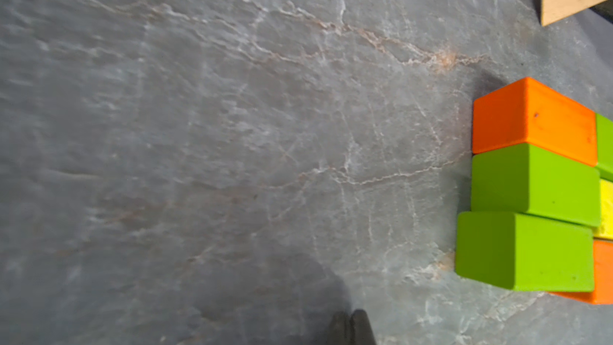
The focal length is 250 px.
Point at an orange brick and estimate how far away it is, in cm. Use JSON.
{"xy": [527, 113], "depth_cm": 11.2}
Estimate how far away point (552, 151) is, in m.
0.117
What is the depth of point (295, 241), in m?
0.095
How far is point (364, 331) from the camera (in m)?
0.082
